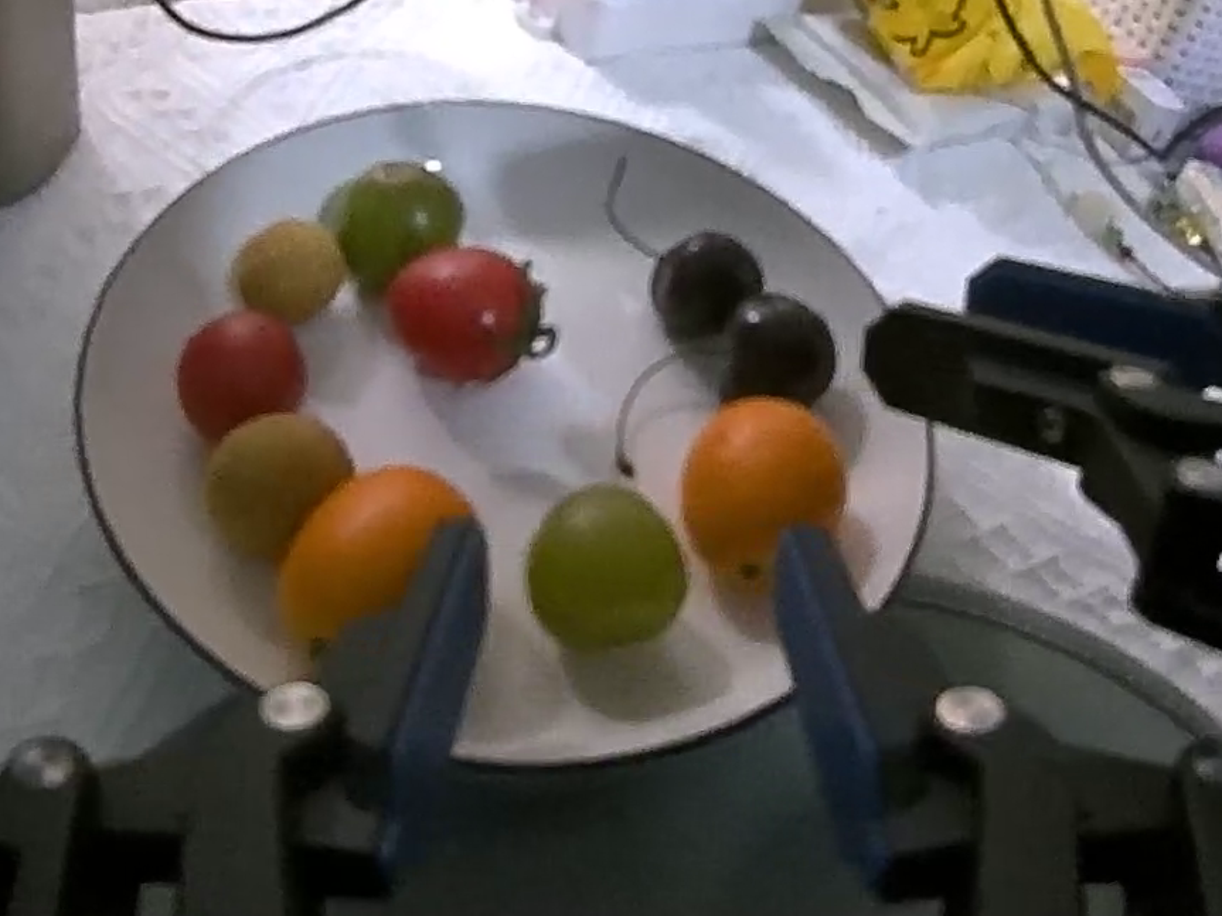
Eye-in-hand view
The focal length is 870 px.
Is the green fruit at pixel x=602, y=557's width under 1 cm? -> no
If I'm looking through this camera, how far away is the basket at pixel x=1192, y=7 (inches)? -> 13.3
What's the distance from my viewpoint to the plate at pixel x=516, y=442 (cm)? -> 18.7
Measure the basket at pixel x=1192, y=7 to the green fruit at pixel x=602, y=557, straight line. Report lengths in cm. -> 39.7
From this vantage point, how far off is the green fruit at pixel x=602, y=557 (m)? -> 0.144
